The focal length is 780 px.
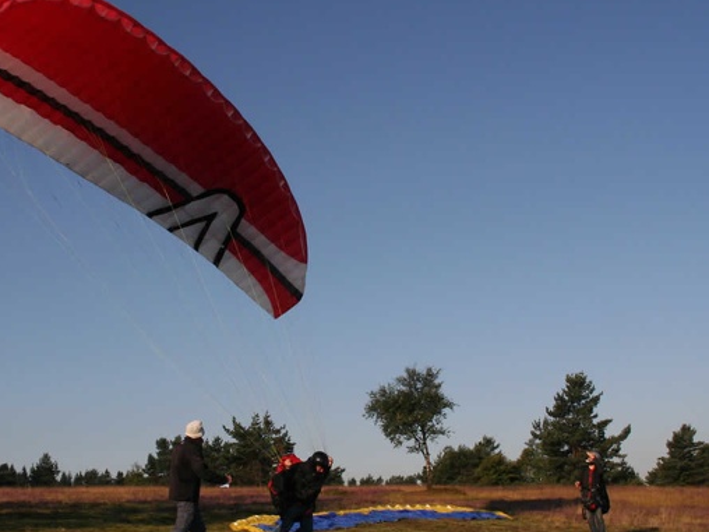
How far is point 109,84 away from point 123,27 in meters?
1.00

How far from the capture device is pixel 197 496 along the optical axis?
9.26m

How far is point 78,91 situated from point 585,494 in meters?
11.1

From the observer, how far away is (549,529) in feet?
54.7

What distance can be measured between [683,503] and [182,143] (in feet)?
77.0

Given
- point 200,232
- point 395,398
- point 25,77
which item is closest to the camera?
point 25,77

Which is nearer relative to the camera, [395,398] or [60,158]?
[60,158]

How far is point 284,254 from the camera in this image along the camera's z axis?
14454 mm

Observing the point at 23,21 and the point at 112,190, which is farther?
the point at 112,190

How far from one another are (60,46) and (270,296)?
19.6 ft

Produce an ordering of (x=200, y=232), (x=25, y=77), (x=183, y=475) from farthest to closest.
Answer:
(x=200, y=232)
(x=25, y=77)
(x=183, y=475)

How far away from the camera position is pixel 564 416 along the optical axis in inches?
2602

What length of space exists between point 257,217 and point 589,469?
7704mm

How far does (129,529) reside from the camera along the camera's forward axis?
46.5 feet

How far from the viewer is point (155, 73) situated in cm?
1131

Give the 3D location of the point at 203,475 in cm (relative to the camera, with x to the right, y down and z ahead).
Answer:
(-181, 250, 920)

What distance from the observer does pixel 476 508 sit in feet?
71.5

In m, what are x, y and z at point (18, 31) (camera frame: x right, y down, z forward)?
(-4.54, -3.17, 10.39)

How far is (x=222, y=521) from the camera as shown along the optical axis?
663 inches

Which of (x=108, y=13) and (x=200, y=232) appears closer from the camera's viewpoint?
(x=108, y=13)

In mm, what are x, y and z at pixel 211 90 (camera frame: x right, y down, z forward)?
(-2168, -2655, 11797)

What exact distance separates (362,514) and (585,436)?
51609mm

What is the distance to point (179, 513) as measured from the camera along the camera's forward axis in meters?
9.22
